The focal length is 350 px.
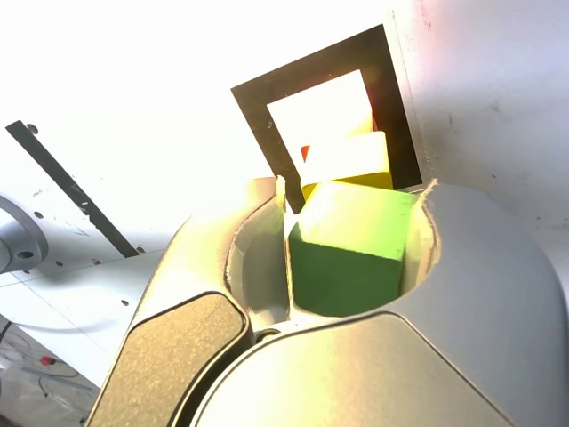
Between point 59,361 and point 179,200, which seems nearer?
point 179,200

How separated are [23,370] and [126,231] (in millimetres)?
3181

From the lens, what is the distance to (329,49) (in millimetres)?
197

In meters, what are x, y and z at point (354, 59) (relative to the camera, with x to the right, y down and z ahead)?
(0.041, -0.089, 0.198)

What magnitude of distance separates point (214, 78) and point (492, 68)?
161 millimetres

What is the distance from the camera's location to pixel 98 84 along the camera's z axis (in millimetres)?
237

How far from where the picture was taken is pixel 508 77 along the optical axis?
18.9 centimetres

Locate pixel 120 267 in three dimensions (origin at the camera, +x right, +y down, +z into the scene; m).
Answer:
(-0.169, 0.056, 0.362)

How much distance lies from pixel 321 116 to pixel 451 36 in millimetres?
82

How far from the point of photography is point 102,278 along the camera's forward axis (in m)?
0.382

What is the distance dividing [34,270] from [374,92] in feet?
1.362

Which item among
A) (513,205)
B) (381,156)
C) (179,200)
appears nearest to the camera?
(381,156)

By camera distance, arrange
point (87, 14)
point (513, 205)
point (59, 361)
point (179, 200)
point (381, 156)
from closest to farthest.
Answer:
1. point (381, 156)
2. point (87, 14)
3. point (513, 205)
4. point (179, 200)
5. point (59, 361)

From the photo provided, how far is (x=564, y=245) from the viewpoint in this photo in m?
0.247

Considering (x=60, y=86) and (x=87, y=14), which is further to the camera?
(x=60, y=86)

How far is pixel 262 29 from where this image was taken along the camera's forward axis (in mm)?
197

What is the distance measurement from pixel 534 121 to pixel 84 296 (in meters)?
0.465

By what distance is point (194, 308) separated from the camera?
7.1 cm

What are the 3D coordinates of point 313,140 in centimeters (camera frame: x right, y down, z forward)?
(2.1, -5.0, 23.3)

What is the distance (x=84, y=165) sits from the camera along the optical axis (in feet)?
0.935

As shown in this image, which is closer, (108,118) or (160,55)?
(160,55)

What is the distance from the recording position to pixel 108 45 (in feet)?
0.718

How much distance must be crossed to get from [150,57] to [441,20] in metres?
0.171
